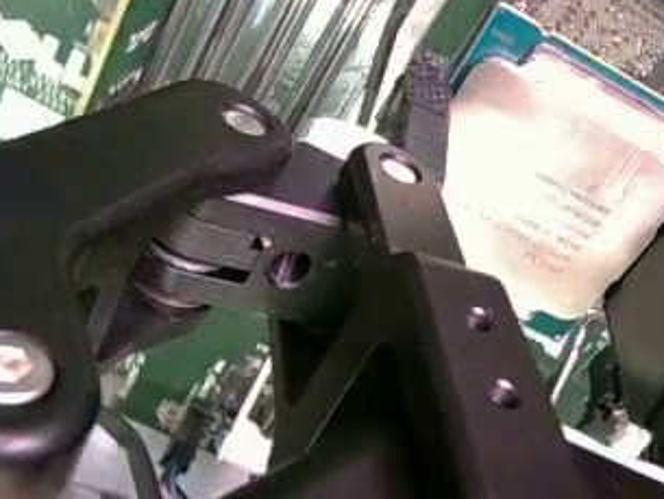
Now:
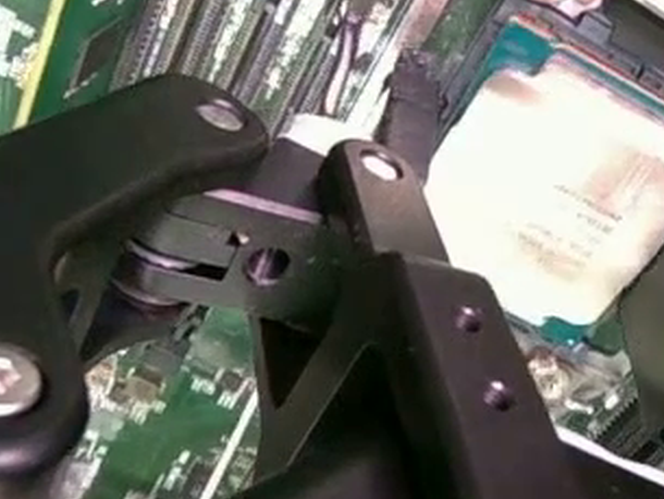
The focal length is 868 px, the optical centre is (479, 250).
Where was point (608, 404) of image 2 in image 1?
hidden
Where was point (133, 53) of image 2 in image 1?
out of view
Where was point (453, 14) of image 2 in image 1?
out of view
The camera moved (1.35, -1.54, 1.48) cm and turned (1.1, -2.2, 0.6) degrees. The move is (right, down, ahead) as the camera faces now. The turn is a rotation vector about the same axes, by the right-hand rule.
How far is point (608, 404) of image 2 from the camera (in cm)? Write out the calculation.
Match in image 1: hidden, so can't triangulate
Depth ≈ 18.5 cm
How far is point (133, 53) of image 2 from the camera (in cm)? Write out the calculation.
Match in image 1: out of view, so can't triangulate
Depth ≈ 14.6 cm
